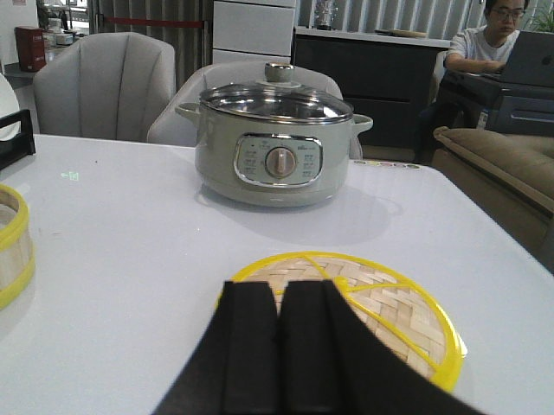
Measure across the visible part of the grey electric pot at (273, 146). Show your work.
Physical size ≈ 25.2 cm
Edges: (201, 93), (340, 186)
Apparent size = √((340 − 201)² + (186 − 93)²) = 167 px
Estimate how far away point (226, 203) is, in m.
0.640
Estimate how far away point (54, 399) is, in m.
0.305
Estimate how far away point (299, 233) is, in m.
0.574
